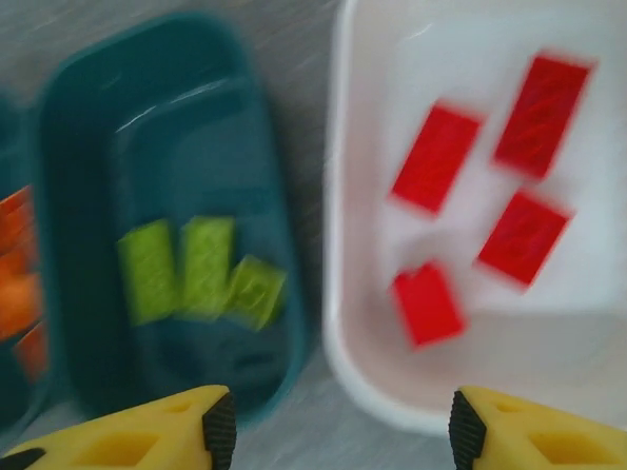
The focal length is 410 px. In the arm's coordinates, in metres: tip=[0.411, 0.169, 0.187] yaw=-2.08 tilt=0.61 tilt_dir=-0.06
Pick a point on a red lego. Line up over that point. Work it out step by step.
Red lego: pixel (444, 142)
Spot straight below the gripper: (415, 334)
Error right in the image ~ 0.017 m
Error up in the image ~ 0.108 m
Image right, in the arm's axes = (cos(yaw), sin(yaw)) = (cos(-2.08), sin(-2.08)) = (-0.487, -0.873)
Image up, in the arm's axes = (-sin(yaw), cos(yaw)) = (0.873, -0.487)
Move = error right * image right + error up * image up = 0.017 * (-0.487, -0.873) + 0.108 * (0.873, -0.487) = (0.086, -0.067) m
Goal = tip + move = (0.411, 0.169) + (0.086, -0.067) = (0.497, 0.102) m
Distance to move = sqrt(0.086**2 + (-0.067)**2) = 0.109 m
Lined up before the move (within 0.02 m)? 0.109 >= 0.02, so no
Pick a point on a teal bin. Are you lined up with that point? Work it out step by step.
Teal bin: pixel (153, 129)
Spot straight below the gripper: (415, 334)
Error right in the image ~ -0.200 m
Error up in the image ~ 0.147 m
Image right, in the arm's axes = (cos(yaw), sin(yaw)) = (cos(-2.08), sin(-2.08)) = (-0.487, -0.873)
Image up, in the arm's axes = (-sin(yaw), cos(yaw)) = (0.873, -0.487)
Move = error right * image right + error up * image up = -0.200 * (-0.487, -0.873) + 0.147 * (0.873, -0.487) = (0.226, 0.103) m
Goal = tip + move = (0.411, 0.169) + (0.226, 0.103) = (0.637, 0.272) m
Distance to move = sqrt(0.226**2 + 0.103**2) = 0.248 m
Lined up (within 0.02 m)? 0.248 >= 0.02, so no
